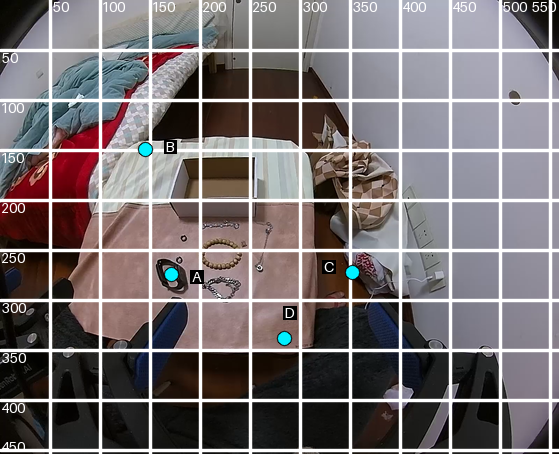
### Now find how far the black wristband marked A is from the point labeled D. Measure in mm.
256 mm.

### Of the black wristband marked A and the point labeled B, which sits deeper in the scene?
The point labeled B.

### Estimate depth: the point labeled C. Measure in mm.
912 mm.

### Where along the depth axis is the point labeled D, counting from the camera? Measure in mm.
366 mm.

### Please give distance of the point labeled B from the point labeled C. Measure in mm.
939 mm.

